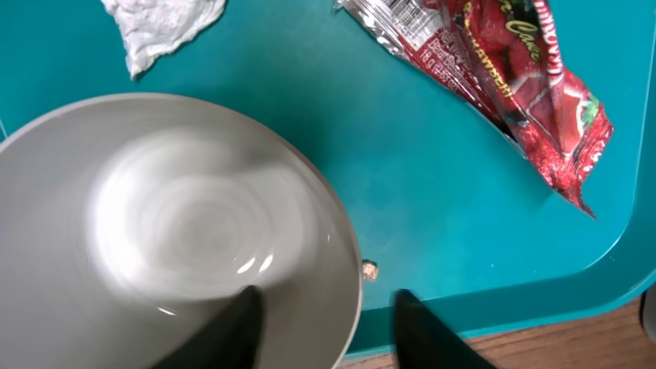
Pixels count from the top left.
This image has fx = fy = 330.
### What is the depth value of the surface at (115, 15), in m? Answer in a sentence.
Its depth is about 0.115 metres.

### From where this photo was taken, how far away is the surface at (306, 219), in m? Tell me briefly.
0.137 metres or so.

### Is the surface at (523, 323) or is the surface at (113, 38) the farther one from the camera? Answer in a sentence.
The surface at (523, 323) is further away.

### What's the distance from my viewpoint to the surface at (383, 322), in m? Tell me briefly.
0.162 metres or so.

### Distance of the surface at (154, 69) from the lens, in m? Tell me briefly.
0.129 metres, roughly.

### I want to know how far the surface at (631, 18) is from the camera. Answer in m. Answer in a sentence.
The surface at (631, 18) sits about 0.140 metres away.

### Estimate the real-world distance between the surface at (306, 219) and the surface at (154, 69). Answer in m. Tell me briefly.
0.084 metres

